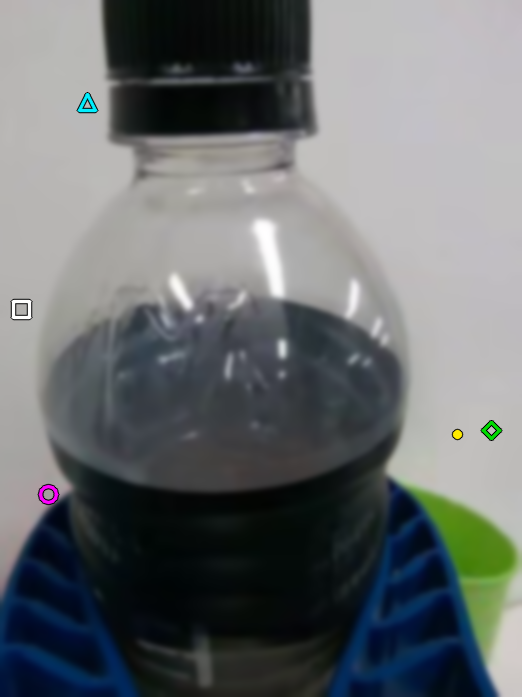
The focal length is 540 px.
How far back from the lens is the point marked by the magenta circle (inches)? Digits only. 15.3
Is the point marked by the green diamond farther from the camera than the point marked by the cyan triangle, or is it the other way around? point marked by the green diamond
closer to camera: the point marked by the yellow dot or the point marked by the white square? point marked by the white square
